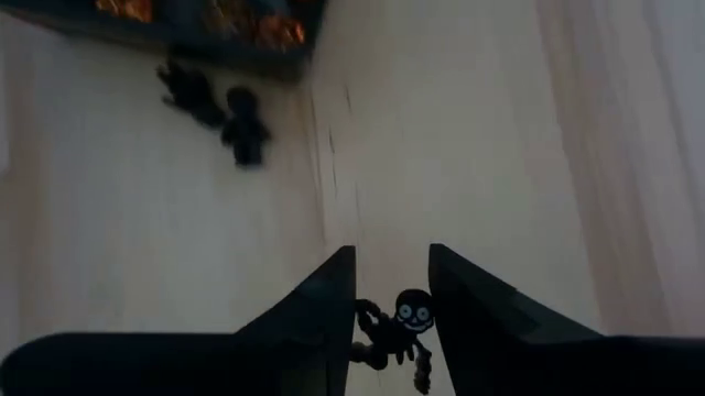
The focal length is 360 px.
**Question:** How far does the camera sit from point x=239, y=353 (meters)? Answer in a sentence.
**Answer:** Point x=239, y=353 has a depth from the camera of 0.035 metres.

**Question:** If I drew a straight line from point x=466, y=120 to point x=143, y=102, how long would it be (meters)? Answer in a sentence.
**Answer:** Point x=143, y=102 lies at a distance from point x=466, y=120 of about 0.146 metres.

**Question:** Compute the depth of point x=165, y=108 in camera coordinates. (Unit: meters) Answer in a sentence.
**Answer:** The camera is separated from point x=165, y=108 by 0.161 metres.

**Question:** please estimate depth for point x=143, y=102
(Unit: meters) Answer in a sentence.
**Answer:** Point x=143, y=102 has a depth from the camera of 0.162 metres.

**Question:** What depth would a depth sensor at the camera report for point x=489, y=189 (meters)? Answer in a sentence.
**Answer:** The estimated depth of point x=489, y=189 from the camera is 0.153 metres.

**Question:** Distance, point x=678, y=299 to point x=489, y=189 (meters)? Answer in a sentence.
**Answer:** The estimated distance from point x=489, y=189 to point x=678, y=299 is 0.088 metres.

